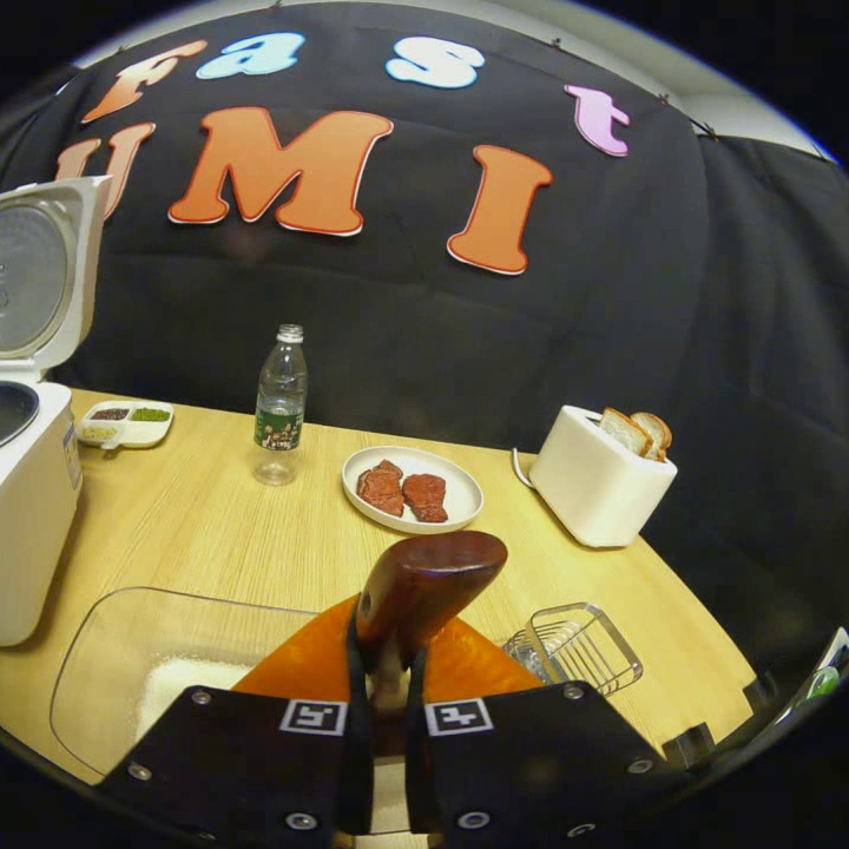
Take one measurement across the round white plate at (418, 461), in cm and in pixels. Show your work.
Physical span ≈ 19.6 cm
Edge pixels: (342, 471), (480, 510)
Span in pixels = sqrt((480 - 342)^2 + (510 - 471)^2) = 143 px
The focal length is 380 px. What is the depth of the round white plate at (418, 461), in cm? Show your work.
Distance = focal length * physical span / span in pixels = 380 * 19.6 / 143 = 52.1 cm
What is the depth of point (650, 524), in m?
0.72
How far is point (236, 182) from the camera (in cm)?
47.3
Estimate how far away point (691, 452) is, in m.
0.65
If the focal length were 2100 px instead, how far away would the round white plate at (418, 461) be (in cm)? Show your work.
Distance = focal length * physical span / span in pixels = 2100 * 19.6 / 143 = 287.8 cm
